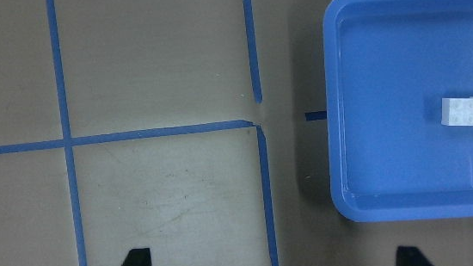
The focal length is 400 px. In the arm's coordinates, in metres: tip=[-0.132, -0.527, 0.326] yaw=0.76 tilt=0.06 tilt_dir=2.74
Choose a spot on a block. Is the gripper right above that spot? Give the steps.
Block: pixel (459, 111)
Where the gripper would land: (262, 142)
Error right in the image ≈ 0.230 m
Error up in the image ≈ 0.037 m
Image right, in the arm's axes = (cos(yaw), sin(yaw)) = (cos(0.76), sin(0.76)) = (0.725, 0.689)
Image up, in the arm's axes = (-sin(yaw), cos(yaw)) = (-0.689, 0.725)
Move = error right · image right + error up · image up = 0.230 · (0.725, 0.689) + 0.037 · (-0.689, 0.725) = (0.141, 0.185) m
Target = tip + move = (-0.132, -0.527) + (0.141, 0.185) = (0.009, -0.342) m
Length of the move = √(0.141² + 0.185²) = 0.233 m
Lined up (within 0.02 m)? 0.233 ≥ 0.02, so no
